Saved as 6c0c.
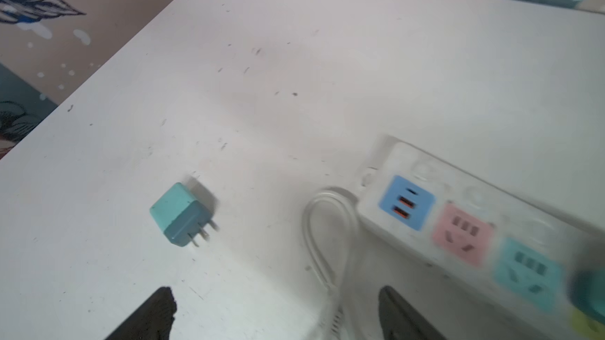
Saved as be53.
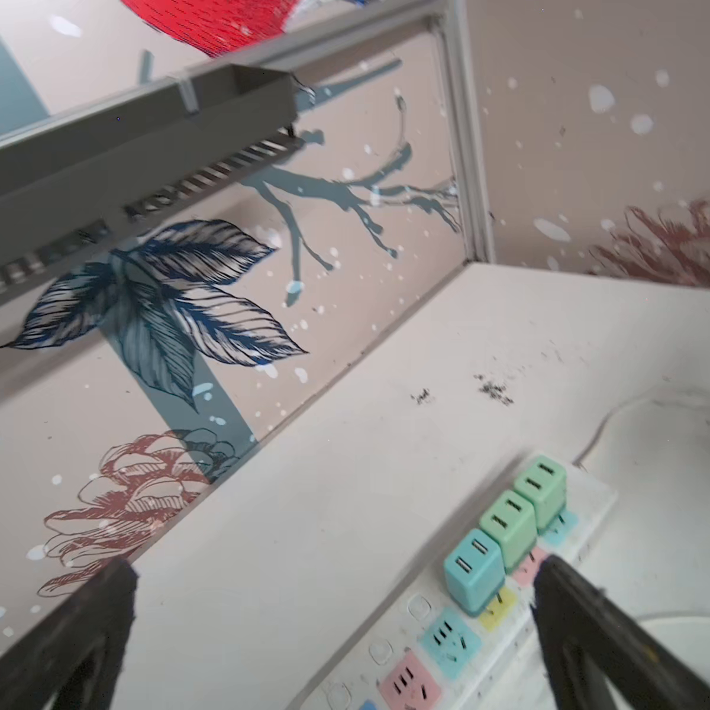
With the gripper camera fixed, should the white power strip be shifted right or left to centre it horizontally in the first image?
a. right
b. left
b.
